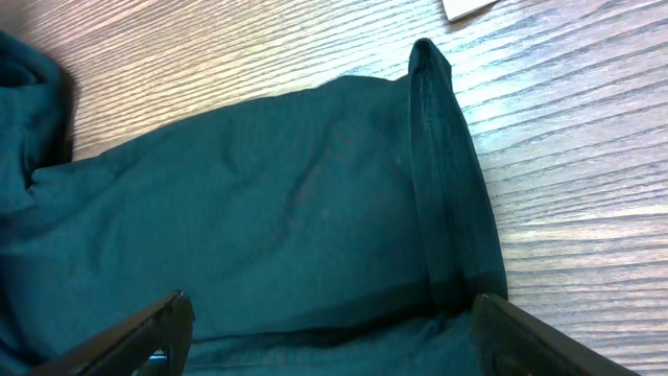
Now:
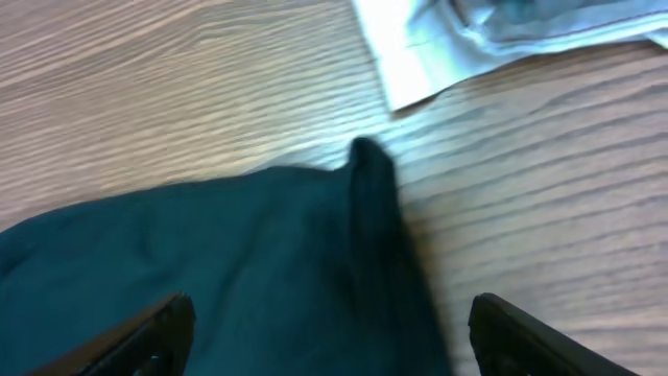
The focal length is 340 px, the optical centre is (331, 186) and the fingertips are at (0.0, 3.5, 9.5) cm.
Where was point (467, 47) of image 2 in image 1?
out of view
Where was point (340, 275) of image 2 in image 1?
[399, 171]
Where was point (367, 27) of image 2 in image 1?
out of view
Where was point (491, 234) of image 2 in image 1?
[539, 133]
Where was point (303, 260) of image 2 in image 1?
[366, 160]
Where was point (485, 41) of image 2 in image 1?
out of view
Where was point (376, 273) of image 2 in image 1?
[432, 168]
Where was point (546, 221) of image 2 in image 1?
[592, 119]
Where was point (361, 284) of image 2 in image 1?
[418, 179]
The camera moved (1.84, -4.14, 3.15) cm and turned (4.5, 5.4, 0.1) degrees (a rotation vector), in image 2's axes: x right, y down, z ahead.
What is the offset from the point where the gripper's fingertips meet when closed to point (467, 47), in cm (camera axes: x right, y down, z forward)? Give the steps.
Match in image 1: out of view, so can't triangulate
Depth by eye ≈ 16.5 cm
Right of the camera = (x − centre x) × depth ÷ focal length = (467 − 331) × 16.5 ÷ 340 = 6.6 cm
Down from the camera = (y − centre y) × depth ÷ focal length = (47 − 186) × 16.5 ÷ 340 = -6.7 cm
From the fingertips = (right, down, depth) − fingertips = (6.6, -6.7, 16.5) − (0.0, 3.5, 9.5) = (6.6, -10.2, 7.0) cm
Would the fingertips close on that exact spot? no
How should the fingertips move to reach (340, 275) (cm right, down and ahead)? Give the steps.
Match in image 1: (399, 171)
Lens distortion: small
Corrected for the turn = (399, 171) rotated by (-4.5, -5.4, -0.1) degrees = (366, 198)
Shift in y = 198 − 275 = -77 px
Pixels from centre = 198 − 186 = 12 px
Depth = (focal length × move down − pixels from centre × move ahead) ÷ shift = (340 × (-4.14) − 12 × 3.15) ÷ (-77) = (-1407.6 − 37.8) ÷ (-77) = -1445.4 ÷ (-77) = 18.8 cm
Right of the camera = (x − centre x) × depth ÷ focal length = (340 − 331) × 18.8 ÷ 340 = 0.5 cm
Down from the camera = (y − centre y) × depth ÷ focal length = (275 − 186) × 18.8 ÷ 340 = 4.9 cm
From the fingertips = (right, down, depth) − fingertips = (0.5, 4.9, 18.8) − (0.0, 3.5, 9.5) = (0.5, 1.4, 9.3) cm
Would the fingertips close on that exact spot? no
